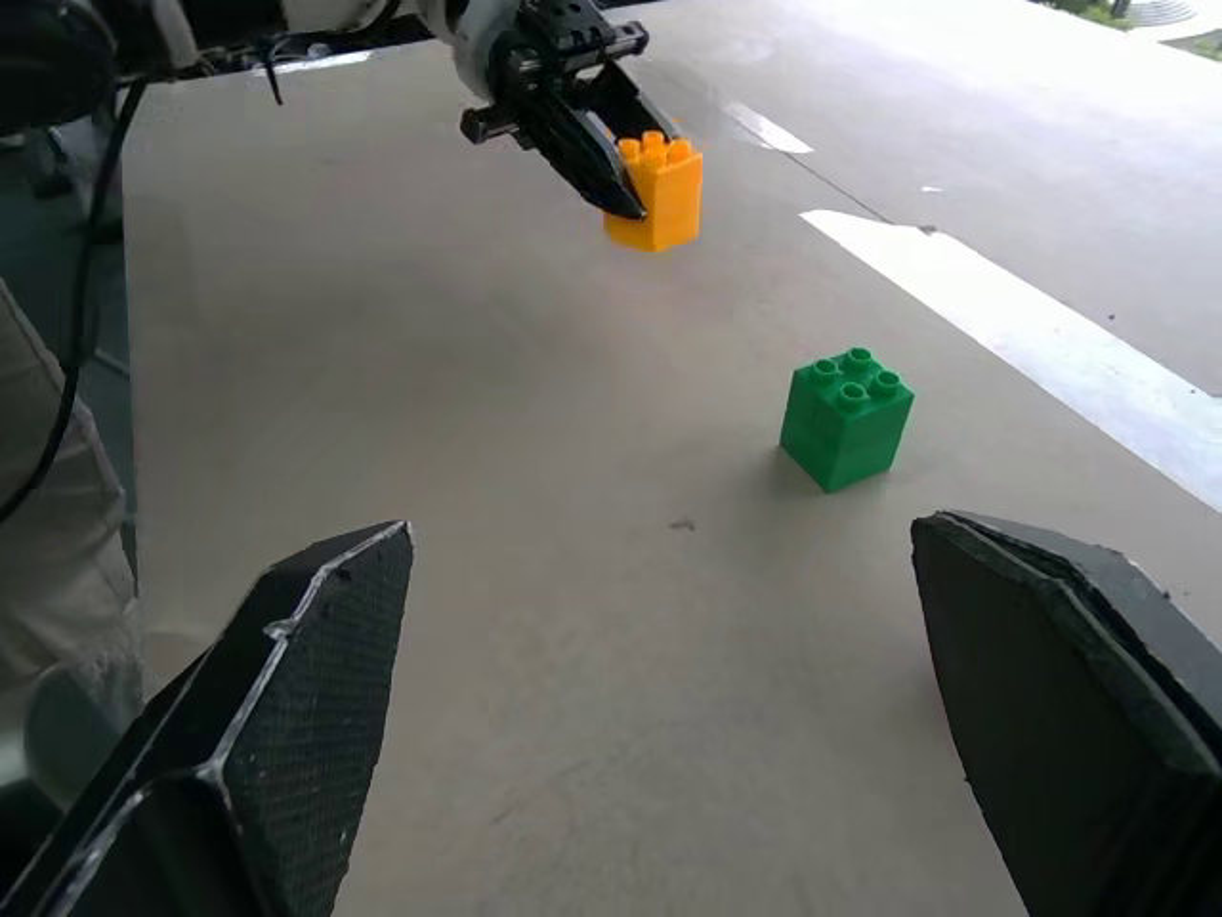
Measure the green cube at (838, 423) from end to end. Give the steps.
Real size ≈ 4.8 cm
Edges: (798, 464), (891, 371)
Apparent size = √((891 − 798)² + (464 − 371)²) = 132 px
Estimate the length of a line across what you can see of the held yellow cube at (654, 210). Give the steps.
Real size ≈ 4.9 cm
Edges: (646, 250), (669, 140)
Apparent size = √((669 − 646)² + (250 − 140)²) = 112 px
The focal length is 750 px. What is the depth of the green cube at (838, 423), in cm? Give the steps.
Depth = focal length × real size ÷ apparent size = 750 × 4.8 ÷ 132 = 27.3 cm
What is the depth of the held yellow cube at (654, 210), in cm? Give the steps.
Depth = focal length × real size ÷ apparent size = 750 × 4.9 ÷ 112 = 32.8 cm
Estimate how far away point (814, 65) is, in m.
0.60
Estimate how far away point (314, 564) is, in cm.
7.9
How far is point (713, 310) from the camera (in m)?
0.36
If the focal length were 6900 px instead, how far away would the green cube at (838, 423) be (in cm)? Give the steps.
Depth = focal length × real size ÷ apparent size = 6900 × 4.8 ÷ 132 = 250.9 cm
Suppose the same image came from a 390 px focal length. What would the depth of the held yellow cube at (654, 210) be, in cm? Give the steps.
Depth = focal length × real size ÷ apparent size = 390 × 4.9 ÷ 112 = 17.1 cm
